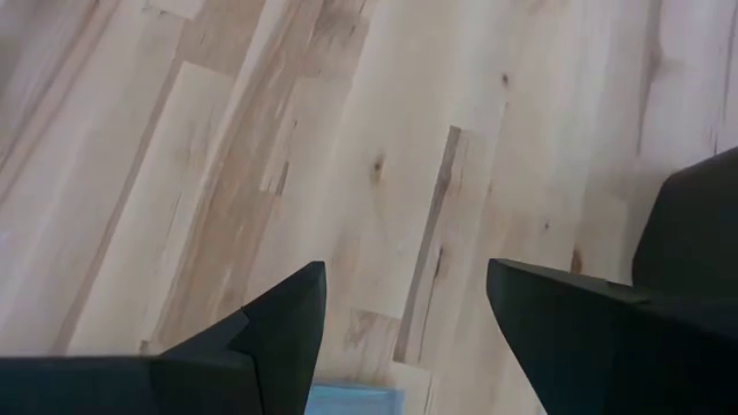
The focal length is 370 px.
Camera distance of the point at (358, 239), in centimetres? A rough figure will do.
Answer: 29 centimetres
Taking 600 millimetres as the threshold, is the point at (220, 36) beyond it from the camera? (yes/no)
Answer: no
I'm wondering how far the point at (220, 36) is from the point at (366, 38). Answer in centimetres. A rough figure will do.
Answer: 12 centimetres
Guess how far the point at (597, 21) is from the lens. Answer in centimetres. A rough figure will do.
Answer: 36 centimetres
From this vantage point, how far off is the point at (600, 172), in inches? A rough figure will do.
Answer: 13 inches
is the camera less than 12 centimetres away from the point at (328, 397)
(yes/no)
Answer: no
